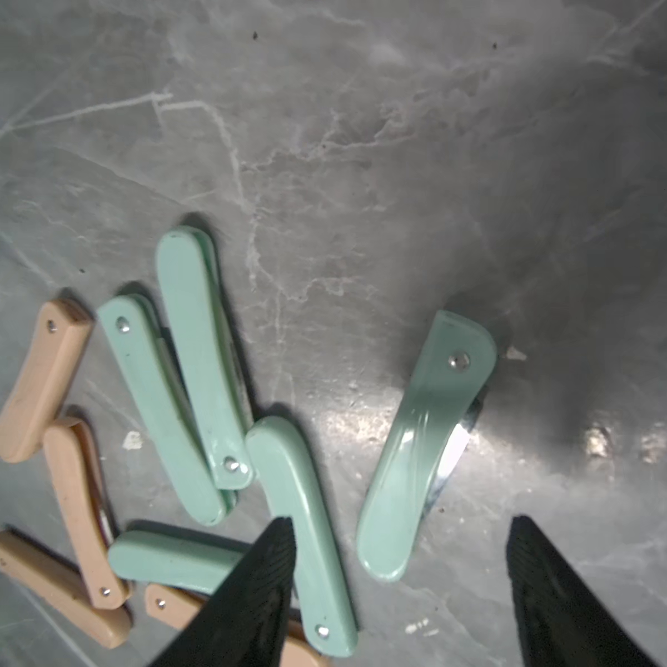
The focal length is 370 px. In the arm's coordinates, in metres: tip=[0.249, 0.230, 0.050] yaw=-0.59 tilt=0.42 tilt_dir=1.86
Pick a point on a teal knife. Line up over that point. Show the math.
Teal knife: pixel (423, 439)
Where the gripper would land: (424, 466)
Gap right in the picture ≈ -0.001 m
Gap up in the picture ≈ 0.009 m
Picture right, in the arm's axes = (cos(yaw), sin(yaw)) = (cos(-0.59), sin(-0.59)) = (0.831, -0.556)
Picture up, in the arm's axes = (-sin(yaw), cos(yaw)) = (0.556, 0.831)
Move = gap right · picture right + gap up · picture up = -0.001 · (0.831, -0.556) + 0.009 · (0.556, 0.831) = (0.004, 0.008) m
Goal = tip + move = (0.249, 0.230) + (0.004, 0.008) = (0.253, 0.238) m
Distance to move = √(0.004² + 0.008²) = 0.009 m
Already lined up (within 0.02 m)? 0.009 < 0.02, so yes
